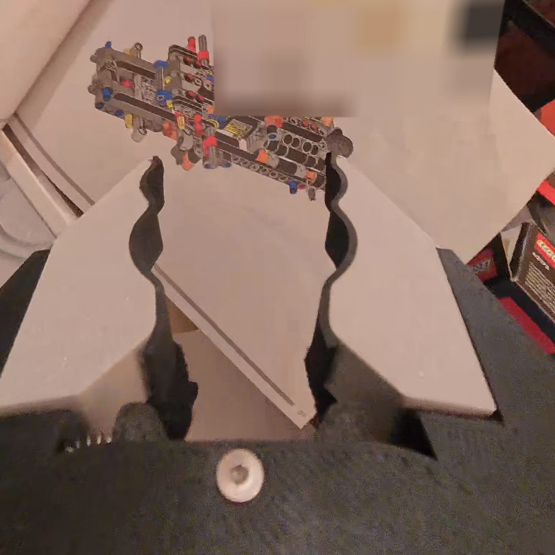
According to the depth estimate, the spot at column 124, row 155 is 0.186 m from the camera.
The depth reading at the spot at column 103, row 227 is 0.092 m.
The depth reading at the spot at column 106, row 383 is 0.067 m.
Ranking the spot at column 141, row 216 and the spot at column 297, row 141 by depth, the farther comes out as the spot at column 297, row 141.
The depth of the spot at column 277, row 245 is 0.204 m.
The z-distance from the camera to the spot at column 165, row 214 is 0.196 m.
